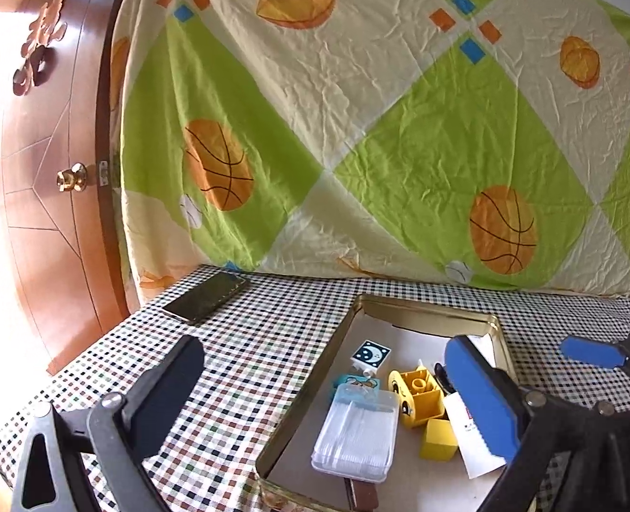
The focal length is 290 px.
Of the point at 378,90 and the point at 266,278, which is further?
the point at 266,278

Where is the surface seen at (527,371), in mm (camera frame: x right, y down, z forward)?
(272, 149, 279)

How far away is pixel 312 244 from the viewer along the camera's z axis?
0.507 metres

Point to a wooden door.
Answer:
(45, 167)

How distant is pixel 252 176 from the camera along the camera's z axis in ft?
1.552

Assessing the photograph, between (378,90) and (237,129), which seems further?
(237,129)

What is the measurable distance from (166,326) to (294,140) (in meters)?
0.348

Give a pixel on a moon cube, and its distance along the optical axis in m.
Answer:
(370,354), 0.282 m

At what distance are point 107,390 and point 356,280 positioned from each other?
17.12 inches

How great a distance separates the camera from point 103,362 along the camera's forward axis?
0.272m

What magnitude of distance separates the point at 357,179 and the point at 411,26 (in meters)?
0.283

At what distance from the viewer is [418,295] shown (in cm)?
47.7

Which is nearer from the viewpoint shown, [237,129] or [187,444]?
[187,444]

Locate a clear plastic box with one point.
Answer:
(355, 434)

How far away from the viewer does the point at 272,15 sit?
35.9 cm

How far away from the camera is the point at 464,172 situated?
1.340ft

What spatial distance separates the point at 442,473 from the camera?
169 millimetres

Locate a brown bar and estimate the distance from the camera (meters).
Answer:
(362,496), 0.141 meters

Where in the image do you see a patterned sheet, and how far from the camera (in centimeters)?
[379, 119], 40.4 centimeters

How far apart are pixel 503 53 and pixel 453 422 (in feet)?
1.770

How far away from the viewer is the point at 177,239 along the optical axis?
1.807ft

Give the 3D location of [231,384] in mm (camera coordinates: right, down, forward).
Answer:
(-88, 136, 278)

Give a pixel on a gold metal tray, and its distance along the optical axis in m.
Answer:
[420, 306], 0.357 m
